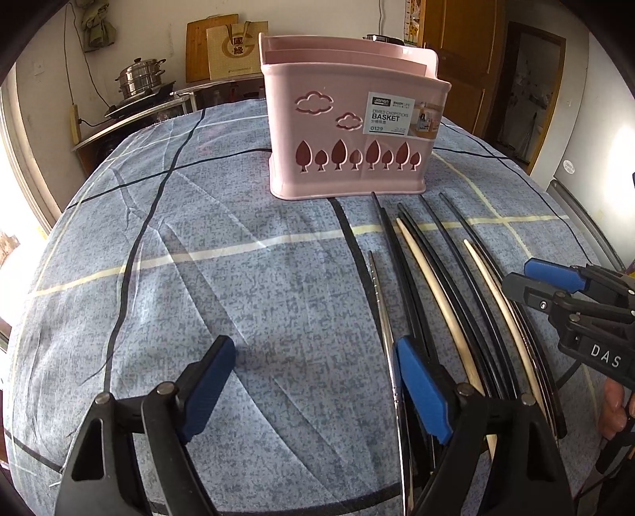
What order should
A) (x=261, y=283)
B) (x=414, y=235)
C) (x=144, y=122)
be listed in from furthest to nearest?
(x=144, y=122) > (x=414, y=235) > (x=261, y=283)

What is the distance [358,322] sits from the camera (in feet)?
0.409

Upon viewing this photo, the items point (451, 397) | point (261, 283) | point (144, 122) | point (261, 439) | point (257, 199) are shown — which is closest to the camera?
point (451, 397)

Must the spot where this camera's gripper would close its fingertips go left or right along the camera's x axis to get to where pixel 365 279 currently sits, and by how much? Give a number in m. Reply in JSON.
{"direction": "right", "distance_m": 0.031}

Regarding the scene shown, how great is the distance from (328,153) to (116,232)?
20.0cm

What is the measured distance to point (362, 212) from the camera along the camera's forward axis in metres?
0.179

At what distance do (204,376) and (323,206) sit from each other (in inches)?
5.76

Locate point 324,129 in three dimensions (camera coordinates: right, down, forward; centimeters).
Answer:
(0.8, -10.2, 15.3)

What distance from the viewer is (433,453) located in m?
0.080

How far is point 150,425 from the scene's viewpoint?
0.158ft

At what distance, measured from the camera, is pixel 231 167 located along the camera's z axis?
0.741 ft

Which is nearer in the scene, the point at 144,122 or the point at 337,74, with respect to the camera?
the point at 337,74

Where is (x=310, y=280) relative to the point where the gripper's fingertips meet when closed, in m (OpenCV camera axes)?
(-0.002, -0.031, 0.010)

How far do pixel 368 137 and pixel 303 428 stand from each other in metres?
0.190

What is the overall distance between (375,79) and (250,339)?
179 millimetres

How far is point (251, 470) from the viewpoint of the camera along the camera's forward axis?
0.254ft

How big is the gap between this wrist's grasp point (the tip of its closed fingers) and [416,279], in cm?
7.2

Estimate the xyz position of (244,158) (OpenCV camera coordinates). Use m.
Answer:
(-0.075, -0.125, 0.238)

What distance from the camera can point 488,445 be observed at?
0.077 m

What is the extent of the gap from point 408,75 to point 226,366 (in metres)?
0.209

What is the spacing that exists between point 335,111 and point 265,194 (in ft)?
0.292

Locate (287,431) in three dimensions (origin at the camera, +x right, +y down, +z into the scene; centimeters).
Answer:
(-1.1, 6.9, 9.0)

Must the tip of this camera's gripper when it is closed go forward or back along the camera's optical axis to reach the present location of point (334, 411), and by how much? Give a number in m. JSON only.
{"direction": "back", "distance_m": 0.034}

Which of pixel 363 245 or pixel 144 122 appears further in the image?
pixel 144 122

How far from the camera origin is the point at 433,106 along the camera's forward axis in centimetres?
14.0

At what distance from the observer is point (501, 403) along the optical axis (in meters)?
0.059

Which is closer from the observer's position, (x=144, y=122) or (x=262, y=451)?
(x=262, y=451)
